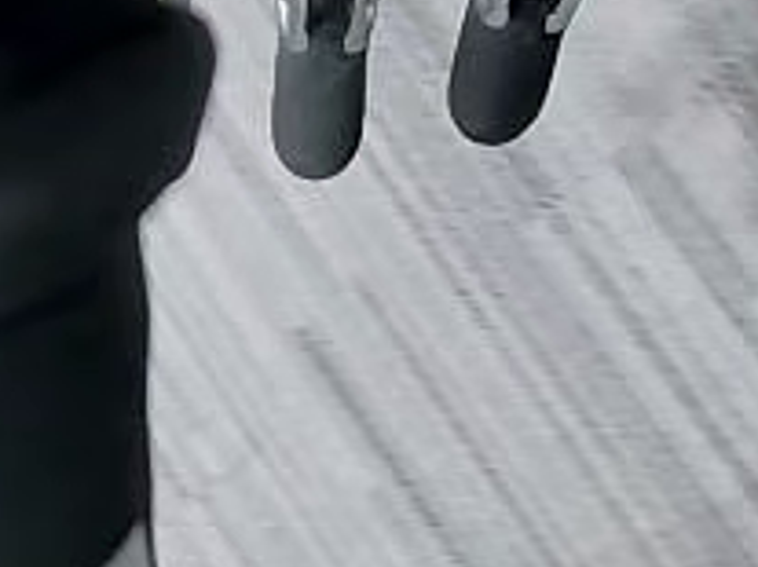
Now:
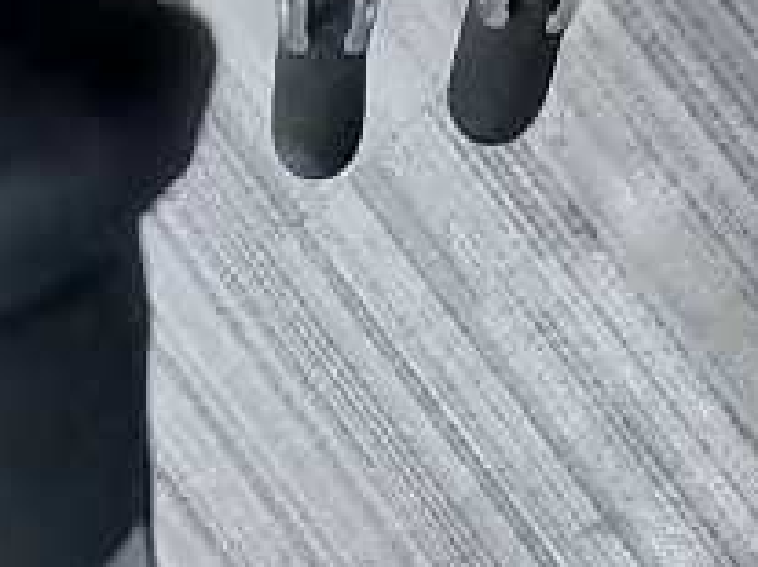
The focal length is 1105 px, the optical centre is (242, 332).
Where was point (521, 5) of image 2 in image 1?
on the gripper
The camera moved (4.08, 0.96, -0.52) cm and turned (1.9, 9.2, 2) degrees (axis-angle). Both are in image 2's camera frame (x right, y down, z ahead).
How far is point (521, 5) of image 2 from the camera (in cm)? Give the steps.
Match in image 1: it moves with the camera, so can't triangulate
Depth by eye ~ 21.5 cm
